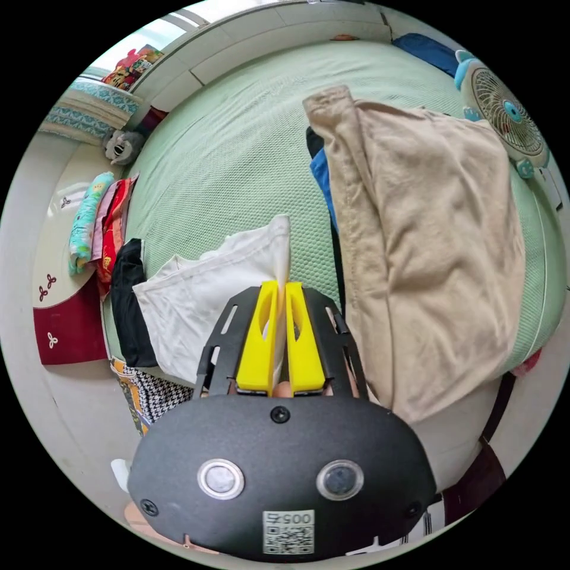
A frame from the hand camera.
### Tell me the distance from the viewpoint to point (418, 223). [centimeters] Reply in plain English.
Point (418, 223) has a depth from the camera of 10.6 cm.

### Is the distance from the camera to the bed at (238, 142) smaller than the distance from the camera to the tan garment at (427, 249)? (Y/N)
N

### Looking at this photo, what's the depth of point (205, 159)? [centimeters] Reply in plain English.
The distance between the lens and point (205, 159) is 35.8 cm.

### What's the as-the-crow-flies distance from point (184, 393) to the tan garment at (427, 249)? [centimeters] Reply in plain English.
Point (184, 393) and the tan garment at (427, 249) are 118.3 cm apart.

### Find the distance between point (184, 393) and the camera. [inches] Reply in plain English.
Looking through the camera, point (184, 393) is about 30.1 in away.

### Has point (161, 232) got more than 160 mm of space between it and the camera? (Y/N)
Y

